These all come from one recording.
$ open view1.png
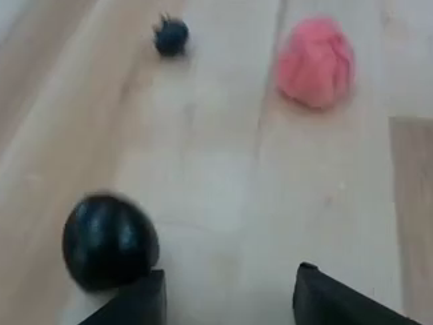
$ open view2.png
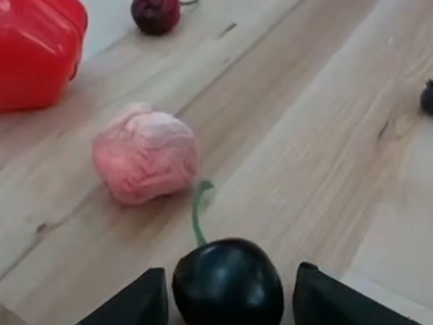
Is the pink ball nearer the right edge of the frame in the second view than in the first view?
no
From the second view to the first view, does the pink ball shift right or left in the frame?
right
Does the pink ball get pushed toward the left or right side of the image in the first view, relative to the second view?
right
